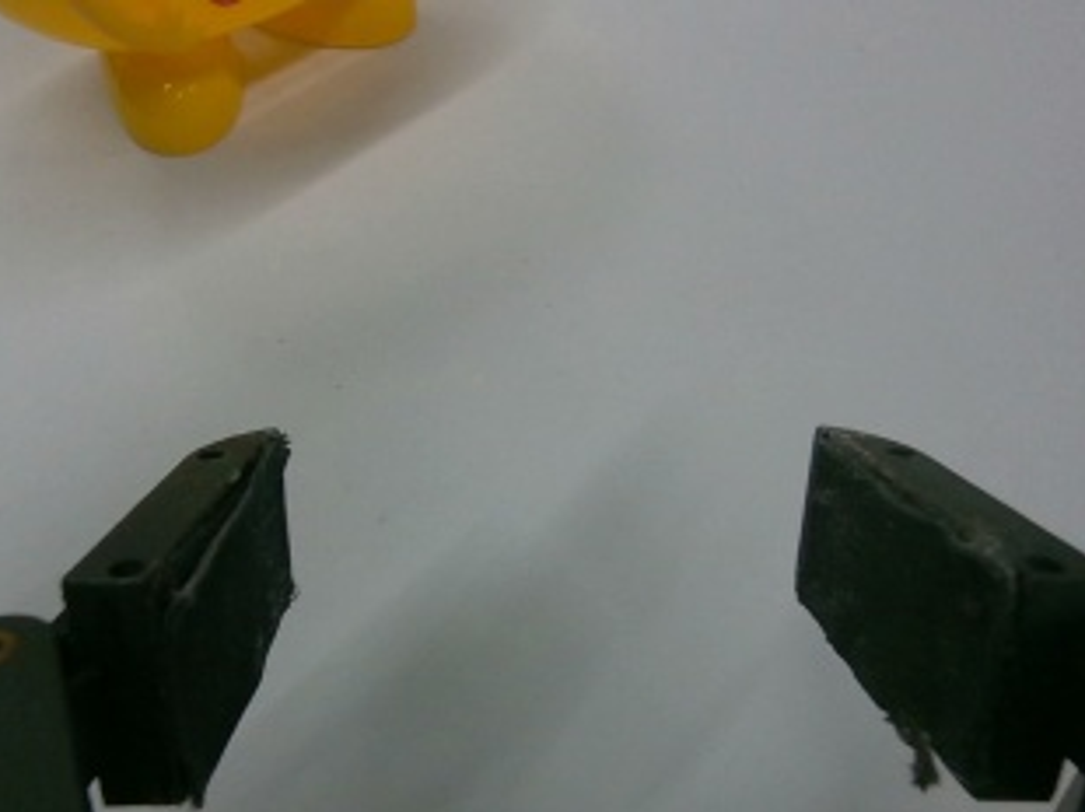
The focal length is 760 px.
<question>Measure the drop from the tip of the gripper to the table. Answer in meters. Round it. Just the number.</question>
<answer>0.04</answer>
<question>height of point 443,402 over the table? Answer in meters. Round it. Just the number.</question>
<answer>0.00</answer>
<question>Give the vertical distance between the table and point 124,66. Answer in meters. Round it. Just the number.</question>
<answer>0.02</answer>
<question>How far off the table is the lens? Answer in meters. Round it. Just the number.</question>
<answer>0.14</answer>
